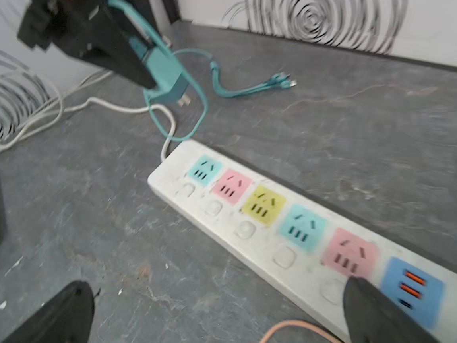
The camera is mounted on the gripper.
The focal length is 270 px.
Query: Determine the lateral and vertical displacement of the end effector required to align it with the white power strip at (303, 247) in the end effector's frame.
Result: right: 0.07 m; down: 0.09 m
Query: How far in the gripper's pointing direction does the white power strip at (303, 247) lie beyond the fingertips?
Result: about 0.11 m
